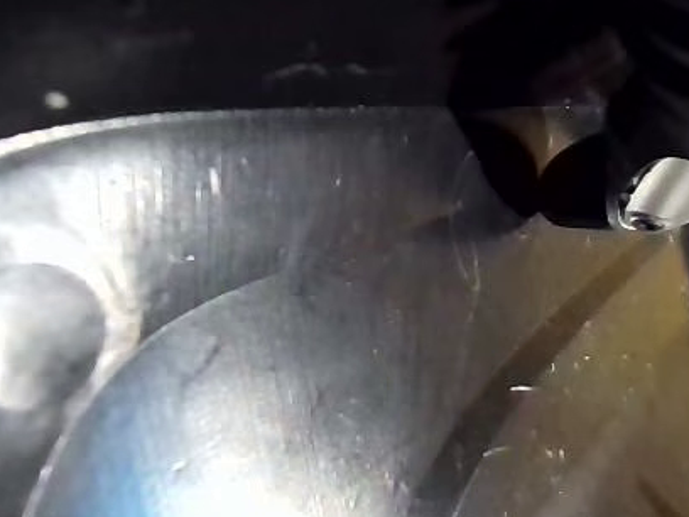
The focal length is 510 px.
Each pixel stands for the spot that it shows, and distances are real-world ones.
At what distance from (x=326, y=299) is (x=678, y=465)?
113mm

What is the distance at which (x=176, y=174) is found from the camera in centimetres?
8.0

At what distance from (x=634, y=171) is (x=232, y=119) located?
0.210 feet

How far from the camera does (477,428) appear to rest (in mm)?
101

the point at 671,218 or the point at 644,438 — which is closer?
the point at 671,218

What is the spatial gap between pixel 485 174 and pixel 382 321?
0.034 m

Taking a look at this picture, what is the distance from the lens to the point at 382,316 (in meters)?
0.092

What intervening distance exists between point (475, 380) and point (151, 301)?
6.2 cm

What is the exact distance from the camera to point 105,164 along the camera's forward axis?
0.080 metres

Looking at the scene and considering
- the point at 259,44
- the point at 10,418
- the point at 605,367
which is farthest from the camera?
the point at 605,367

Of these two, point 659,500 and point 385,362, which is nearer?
point 385,362

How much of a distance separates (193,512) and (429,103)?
2.79 inches

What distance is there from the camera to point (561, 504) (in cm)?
12.1

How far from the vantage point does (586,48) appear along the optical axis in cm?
7.5

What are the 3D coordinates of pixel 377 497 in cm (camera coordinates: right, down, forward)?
(0.6, 4.1, 9.0)

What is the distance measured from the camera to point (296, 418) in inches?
3.22

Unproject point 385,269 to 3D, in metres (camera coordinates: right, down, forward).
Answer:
(0.007, 0.002, 0.093)

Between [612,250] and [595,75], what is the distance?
0.050 meters

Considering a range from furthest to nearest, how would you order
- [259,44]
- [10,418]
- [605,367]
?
1. [605,367]
2. [259,44]
3. [10,418]

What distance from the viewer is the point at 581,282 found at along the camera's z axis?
11.5 cm

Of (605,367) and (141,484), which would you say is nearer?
(141,484)

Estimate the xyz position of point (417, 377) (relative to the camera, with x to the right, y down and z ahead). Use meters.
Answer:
(0.014, 0.022, 0.095)

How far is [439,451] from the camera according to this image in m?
0.095
